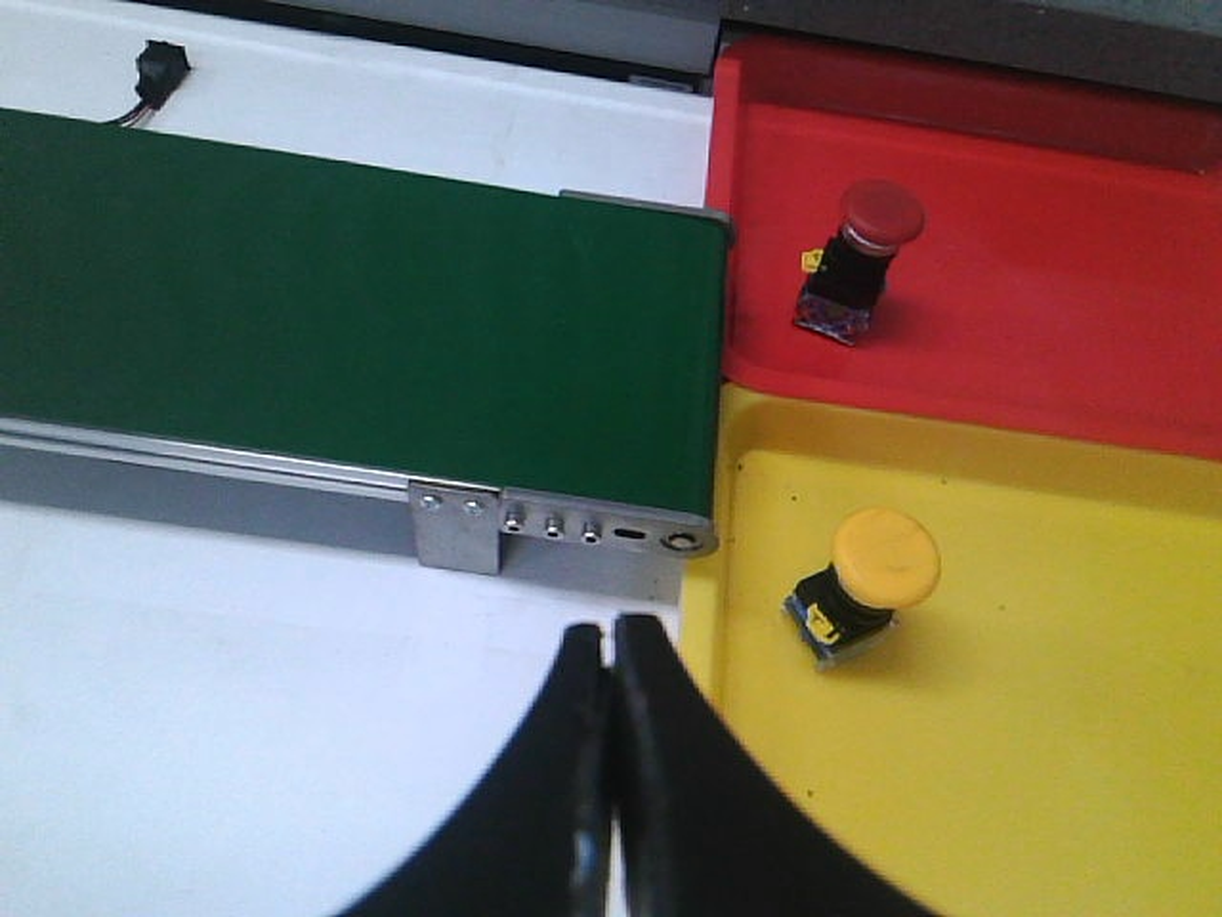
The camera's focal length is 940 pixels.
Question: Across, is the red button at (884, 214) bigger than 2.3 centimetres? (yes/no)
Answer: Yes.

Question: Across, is the yellow button at (884, 554) bigger than 2 centimetres? (yes/no)
Answer: Yes.

Question: the depth at the red tray at (1054, 300), in centimeters? A rough figure will do. Write numbers in words.
Answer: Fifty centimetres.

Question: Kindly provide the distance between the yellow button at (884, 554) and the red button at (884, 214). [centimeters] A rough figure will do. Write numbers in words.
Answer: Sixteen centimetres.

